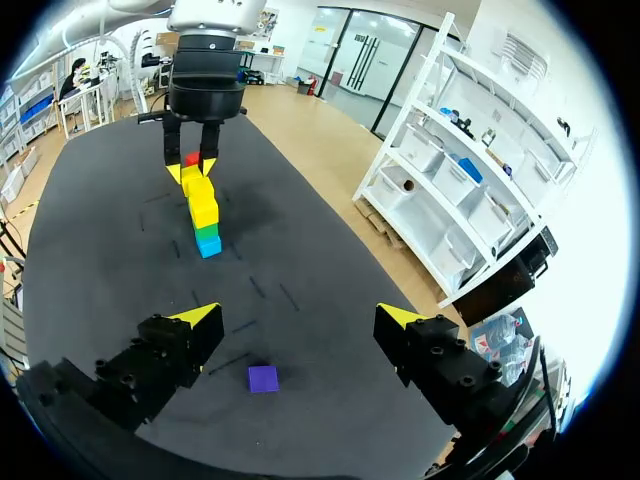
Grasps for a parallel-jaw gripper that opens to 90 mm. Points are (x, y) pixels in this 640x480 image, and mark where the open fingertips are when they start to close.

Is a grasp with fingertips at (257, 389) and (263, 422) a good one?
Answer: No

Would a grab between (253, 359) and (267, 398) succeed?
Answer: Yes

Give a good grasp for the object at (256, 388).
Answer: [[238, 379], [282, 376]]

